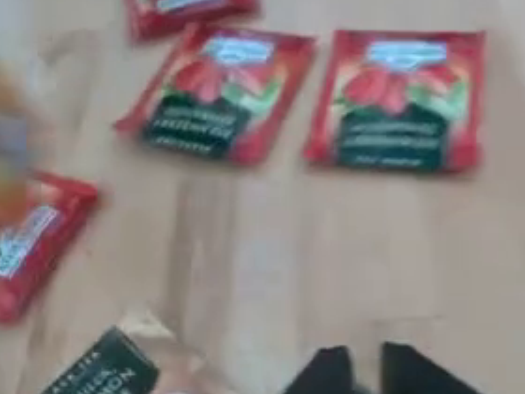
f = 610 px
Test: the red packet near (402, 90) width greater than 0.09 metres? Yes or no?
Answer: No
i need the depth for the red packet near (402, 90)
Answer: 0.239 metres
